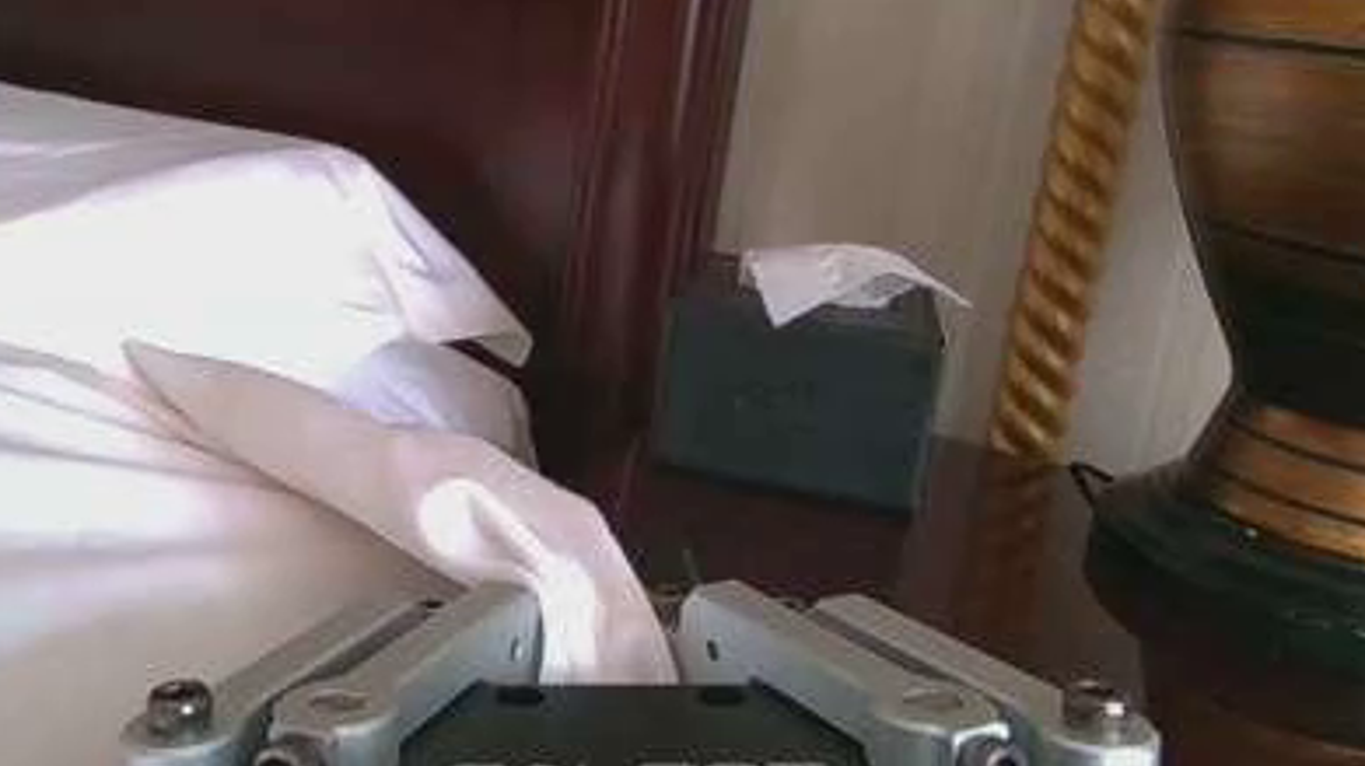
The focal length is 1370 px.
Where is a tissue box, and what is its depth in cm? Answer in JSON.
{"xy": [813, 407], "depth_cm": 58.1}
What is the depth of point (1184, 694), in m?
0.468
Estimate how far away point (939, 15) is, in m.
0.808
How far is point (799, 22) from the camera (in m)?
0.842
